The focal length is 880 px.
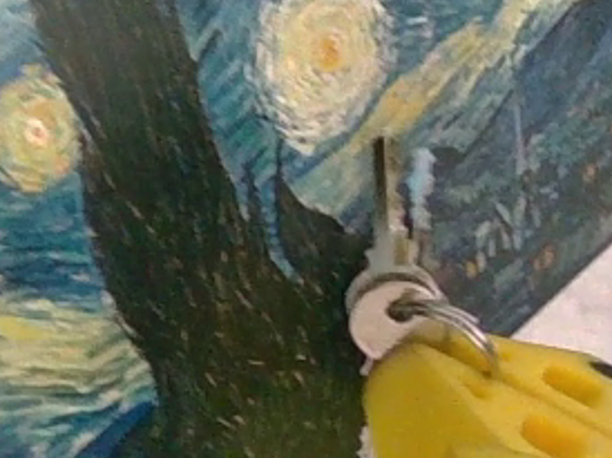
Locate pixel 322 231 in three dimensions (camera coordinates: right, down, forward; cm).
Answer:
(0.3, 0.0, 15.7)

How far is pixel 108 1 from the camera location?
112mm

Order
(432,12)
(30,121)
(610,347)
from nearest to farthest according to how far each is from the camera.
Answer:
(30,121)
(432,12)
(610,347)

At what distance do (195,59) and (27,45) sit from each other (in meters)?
0.027

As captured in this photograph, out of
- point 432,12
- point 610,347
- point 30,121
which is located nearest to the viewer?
point 30,121

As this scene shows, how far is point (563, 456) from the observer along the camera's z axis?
15.1 centimetres

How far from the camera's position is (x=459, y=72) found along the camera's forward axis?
173 millimetres

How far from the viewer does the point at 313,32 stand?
0.141m

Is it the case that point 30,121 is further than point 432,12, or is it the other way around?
point 432,12

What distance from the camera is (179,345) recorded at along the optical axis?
0.140 metres

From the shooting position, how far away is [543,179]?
0.688 ft

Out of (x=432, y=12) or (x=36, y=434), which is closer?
(x=36, y=434)

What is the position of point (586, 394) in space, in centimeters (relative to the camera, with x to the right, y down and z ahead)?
(5.0, 3.0, 16.9)

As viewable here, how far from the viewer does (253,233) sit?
0.475 feet

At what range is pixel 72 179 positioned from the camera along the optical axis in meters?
0.116

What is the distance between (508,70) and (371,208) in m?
0.046

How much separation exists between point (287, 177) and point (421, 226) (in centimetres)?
4.2

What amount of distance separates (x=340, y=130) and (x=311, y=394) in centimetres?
5.0

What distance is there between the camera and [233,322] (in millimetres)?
147

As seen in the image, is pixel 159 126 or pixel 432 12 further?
pixel 432 12

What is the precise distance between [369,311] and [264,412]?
2.6 centimetres

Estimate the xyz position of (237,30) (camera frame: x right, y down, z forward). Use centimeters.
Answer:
(-1.0, -3.0, 12.9)
